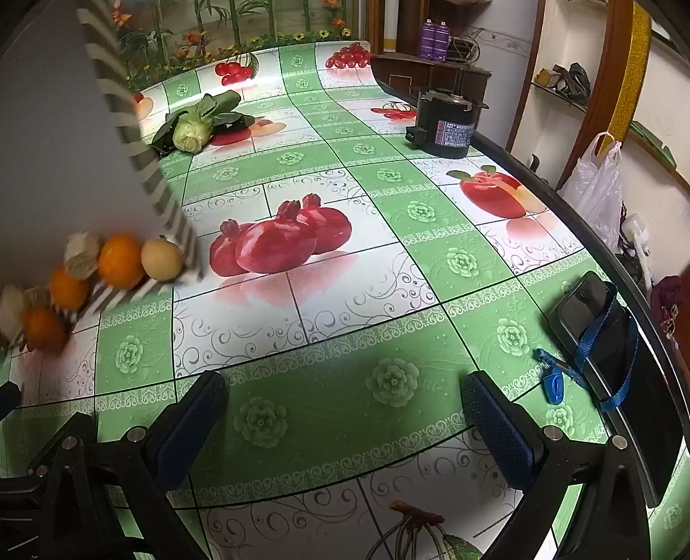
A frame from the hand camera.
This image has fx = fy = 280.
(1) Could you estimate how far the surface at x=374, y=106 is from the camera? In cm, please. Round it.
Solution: I'd say 34 cm.
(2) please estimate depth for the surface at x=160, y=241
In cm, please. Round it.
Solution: The camera is 13 cm from the surface at x=160, y=241.
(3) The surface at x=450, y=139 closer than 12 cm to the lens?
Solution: No.
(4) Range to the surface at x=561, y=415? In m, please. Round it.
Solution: It's 0.09 m away.
